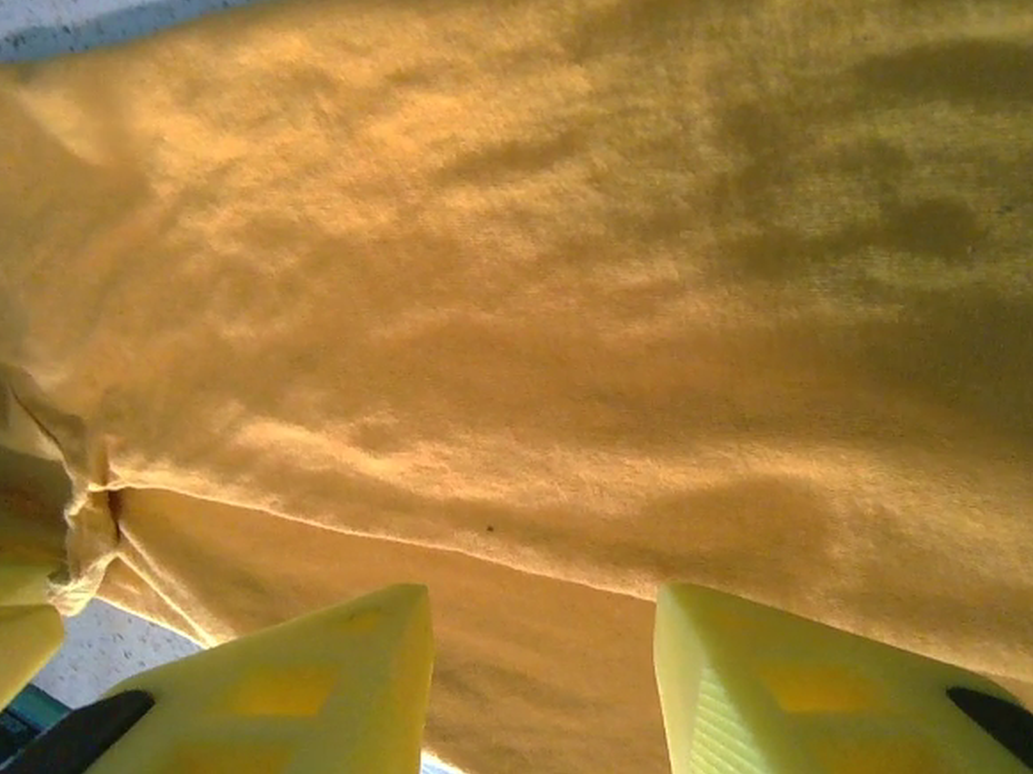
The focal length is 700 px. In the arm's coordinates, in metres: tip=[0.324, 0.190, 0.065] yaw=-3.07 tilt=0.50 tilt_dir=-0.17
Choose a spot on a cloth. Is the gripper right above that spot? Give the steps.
Cloth: pixel (551, 279)
Spot straight below the gripper: (665, 454)
Offset right in the picture ≈ -0.024 m
Offset up in the picture ≈ 0.033 m
Picture right, in the arm's axes = (cos(yaw), sin(yaw)) = (cos(-3.07), sin(-3.07)) = (-0.997, -0.072)
Picture up, in the arm's axes = (-sin(yaw), cos(yaw)) = (0.072, -0.997)
Move = offset right * picture right + offset up * picture up = -0.024 * (-0.997, -0.072) + 0.033 * (0.072, -0.997) = (0.026, -0.031) m
Target = tip + move = (0.324, 0.190) + (0.026, -0.031) = (0.350, 0.159) m
Distance to move = sqrt(0.026^2 + (-0.031)^2) = 0.040 m
Lined up (within 0.02 m)? 0.040 >= 0.02, so no
